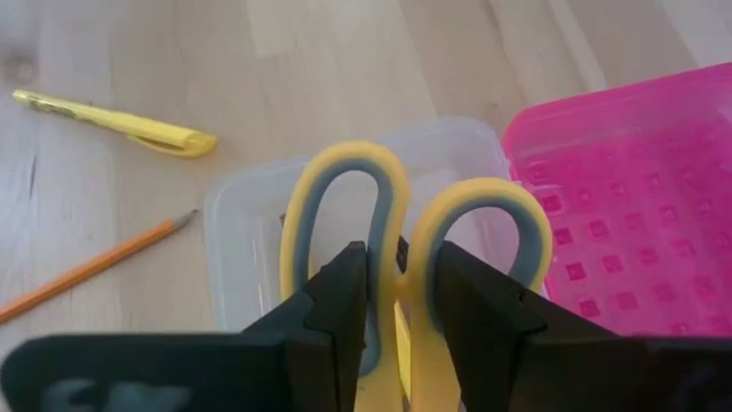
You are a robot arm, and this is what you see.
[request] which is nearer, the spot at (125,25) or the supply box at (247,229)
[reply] The supply box at (247,229).
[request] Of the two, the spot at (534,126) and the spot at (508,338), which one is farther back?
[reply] The spot at (534,126).
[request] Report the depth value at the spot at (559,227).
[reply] 17.6 centimetres.
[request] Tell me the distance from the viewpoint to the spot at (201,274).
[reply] 18.9 centimetres.
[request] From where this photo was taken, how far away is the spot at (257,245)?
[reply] 19.0 centimetres.
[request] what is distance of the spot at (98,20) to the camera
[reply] 24.2 centimetres.
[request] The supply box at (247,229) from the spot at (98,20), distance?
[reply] 18.4 centimetres.
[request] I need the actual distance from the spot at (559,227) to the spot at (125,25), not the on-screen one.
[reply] 28.7 centimetres.
